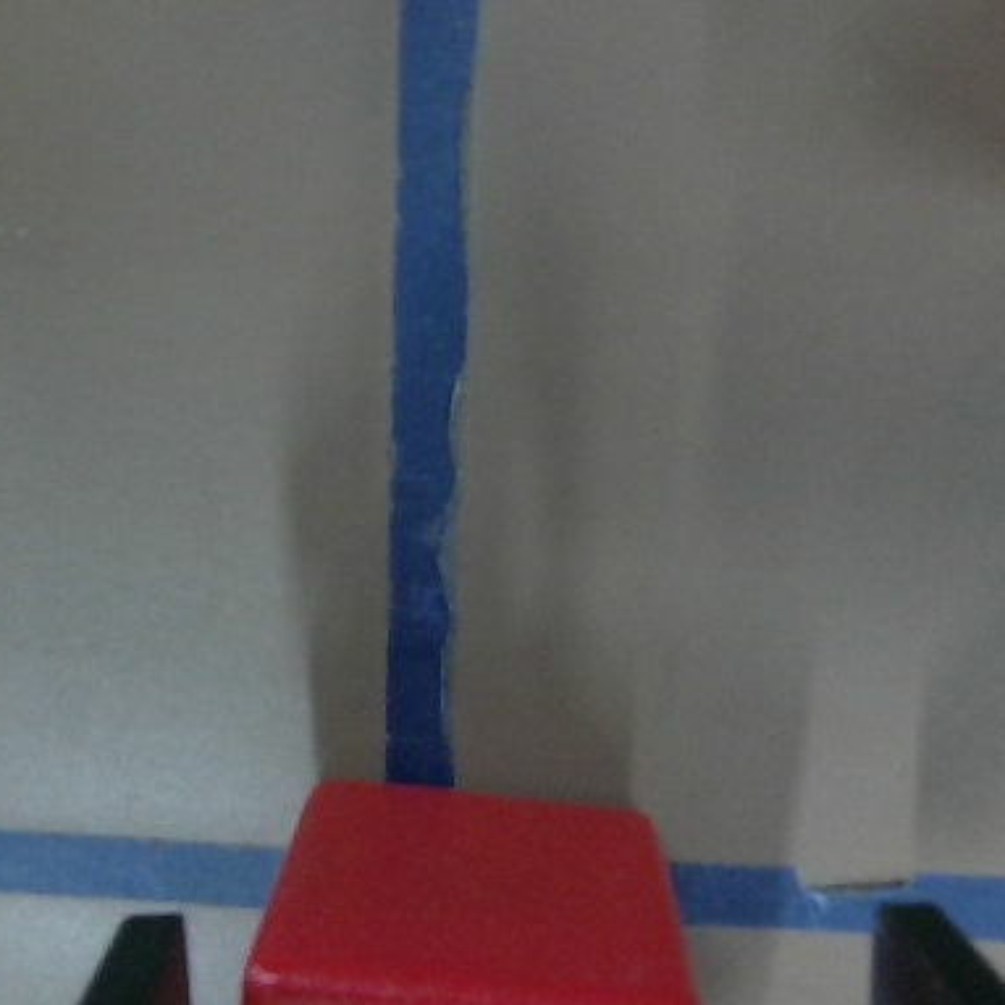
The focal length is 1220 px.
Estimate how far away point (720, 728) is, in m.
0.172
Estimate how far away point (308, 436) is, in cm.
16.7
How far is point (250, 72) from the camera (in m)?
0.158
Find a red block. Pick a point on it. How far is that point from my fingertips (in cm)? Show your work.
Where the fingertips would meet: pixel (522, 943), depth: about 16.0 cm
Red block: pixel (465, 969), depth: about 13.4 cm
Forward = object depth - fingertip depth = 13.4 - 16.0 = -2.6 cm
Right of the fingertips: about -0.8 cm
Down from the fingertips: about -0.7 cm
Distance = sqrt(forward^2 + right^2 + down^2) = sqrt((-2.6)^2 + (-0.8)^2 + (-0.7)^2) = 2.8 cm
